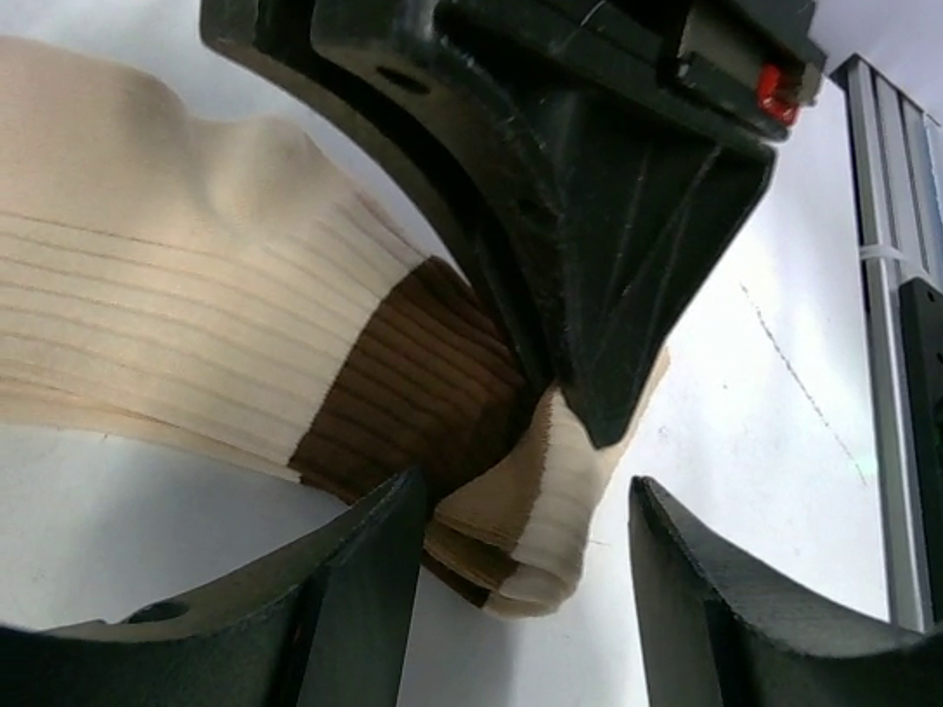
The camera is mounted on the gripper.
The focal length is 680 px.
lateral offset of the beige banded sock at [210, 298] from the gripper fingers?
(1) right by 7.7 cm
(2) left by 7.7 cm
(2) left by 7.7 cm
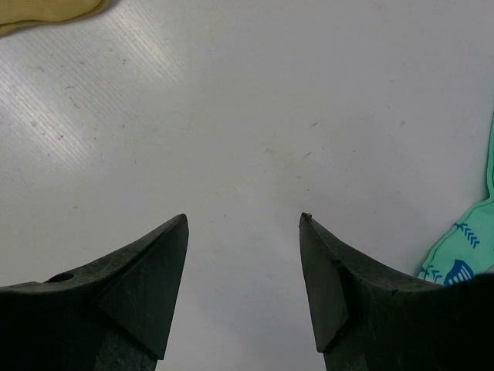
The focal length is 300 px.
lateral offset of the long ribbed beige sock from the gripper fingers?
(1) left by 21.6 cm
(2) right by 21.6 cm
(1) left by 21.6 cm
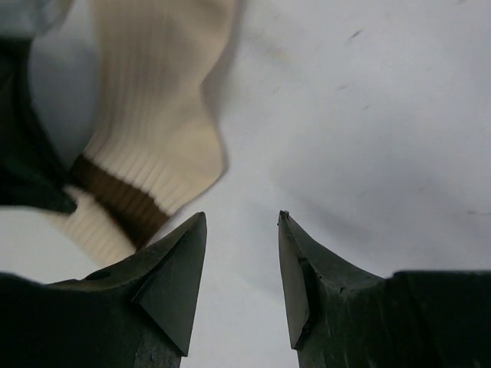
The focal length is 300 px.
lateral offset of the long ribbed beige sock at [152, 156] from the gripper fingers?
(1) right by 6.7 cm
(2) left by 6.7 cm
(2) left by 6.7 cm
